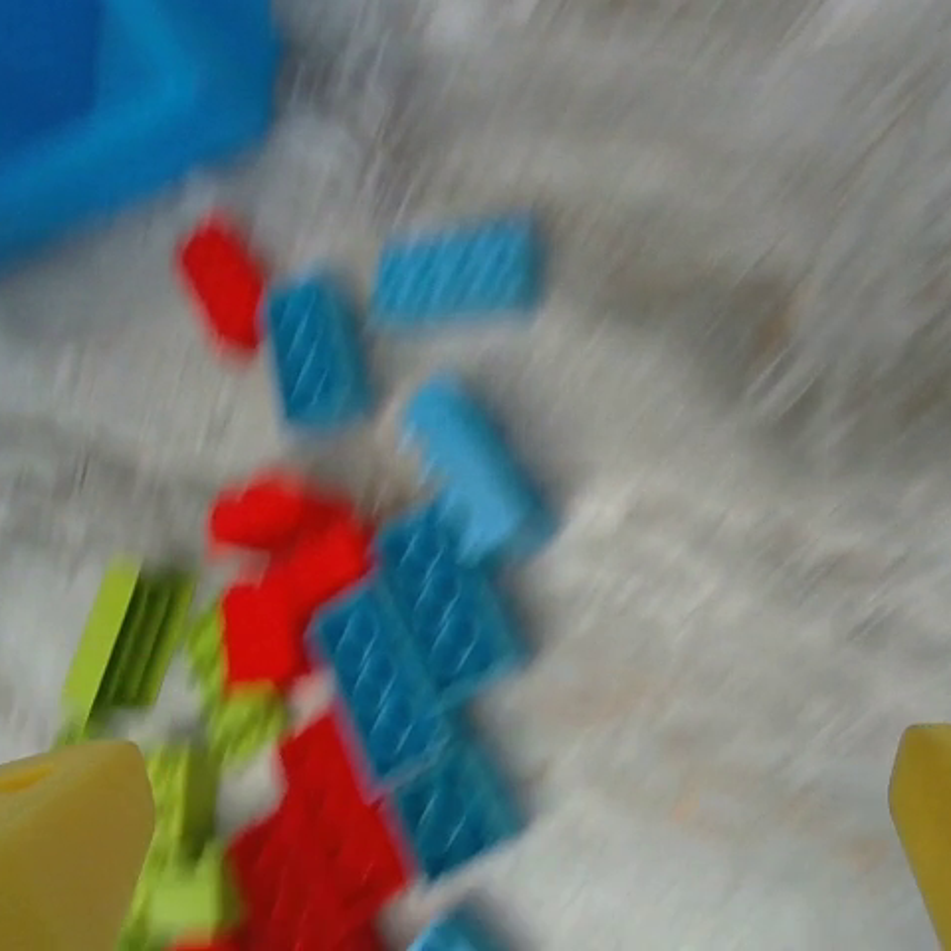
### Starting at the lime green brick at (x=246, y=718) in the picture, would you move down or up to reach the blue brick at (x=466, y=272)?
up

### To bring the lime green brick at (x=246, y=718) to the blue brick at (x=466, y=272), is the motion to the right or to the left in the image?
right

